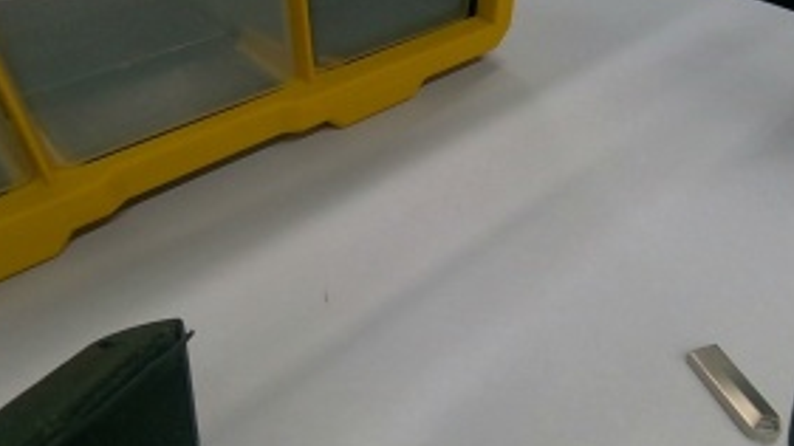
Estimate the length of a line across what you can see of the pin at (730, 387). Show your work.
Physical size: about 3.9 cm
Opposite edges: (695, 347), (774, 439)
Size in pixels = sqrt((774 - 695)^2 + (439 - 347)^2) = 121 px
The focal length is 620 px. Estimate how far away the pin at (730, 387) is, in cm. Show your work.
Distance from the camera = focal length * physical size / size in pixels = 620 * 3.9 / 121 = 20.0 cm
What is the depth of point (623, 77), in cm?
36.1
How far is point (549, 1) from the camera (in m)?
0.432
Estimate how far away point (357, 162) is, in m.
0.290
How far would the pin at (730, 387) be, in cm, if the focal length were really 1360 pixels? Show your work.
Distance from the camera = focal length * physical size / size in pixels = 1360 * 3.9 / 121 = 43.8 cm
